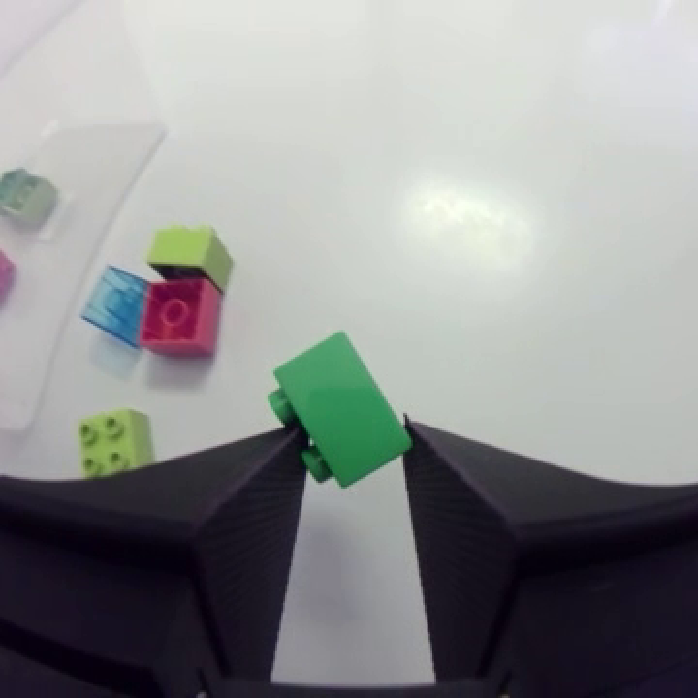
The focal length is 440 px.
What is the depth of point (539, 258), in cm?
20.6
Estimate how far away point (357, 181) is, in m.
0.235
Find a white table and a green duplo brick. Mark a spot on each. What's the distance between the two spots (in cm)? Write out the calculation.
White table: pixel (530, 231), depth ≈ 21.3 cm
Green duplo brick: pixel (340, 404), depth ≈ 9.1 cm
Difference across the image ≈ 11.3 cm
Depth difference = 21.3 − 9.1 = 12.2 cm
Total distance = √(difference across the image² + depth difference²) = √(11.3² + 12.2²) = 16.6 cm
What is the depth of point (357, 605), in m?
0.156
